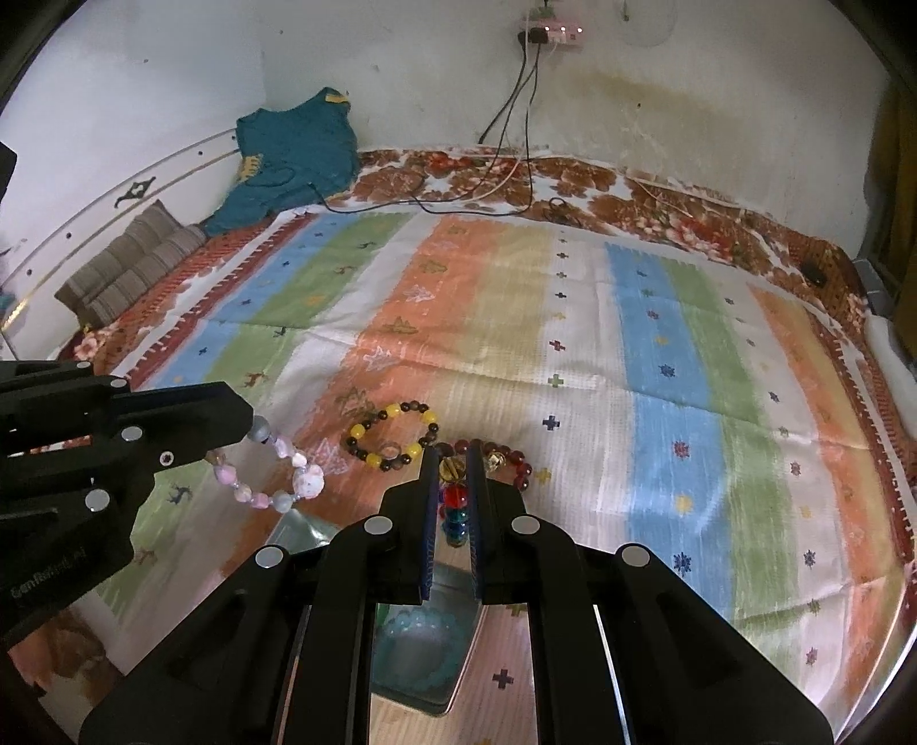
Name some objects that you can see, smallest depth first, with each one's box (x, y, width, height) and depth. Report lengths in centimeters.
1. light blue beaded bracelet: [373, 607, 95, 88], 20.3 cm
2. teal fabric garment: [203, 87, 156, 149], 82.3 cm

